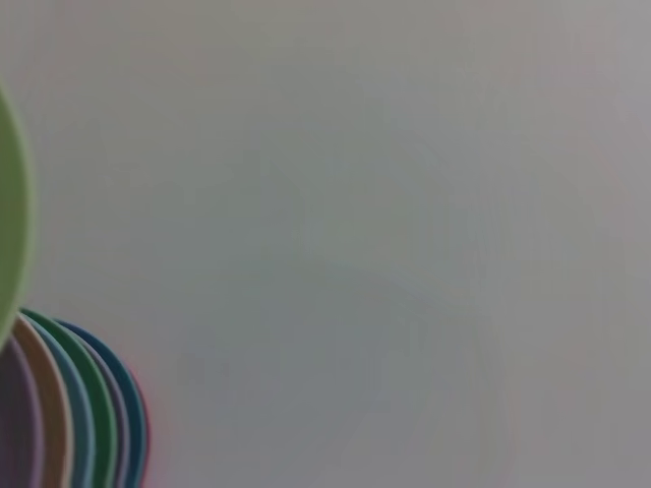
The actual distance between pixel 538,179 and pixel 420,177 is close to 4 inches.
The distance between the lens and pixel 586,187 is 21 inches.
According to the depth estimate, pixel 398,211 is 21 inches from the camera.
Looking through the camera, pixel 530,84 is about 22 inches away.
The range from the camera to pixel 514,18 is 23 inches.
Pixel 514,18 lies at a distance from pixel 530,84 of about 3 inches.
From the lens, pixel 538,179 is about 21 inches away.
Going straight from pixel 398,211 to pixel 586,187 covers 7 inches.
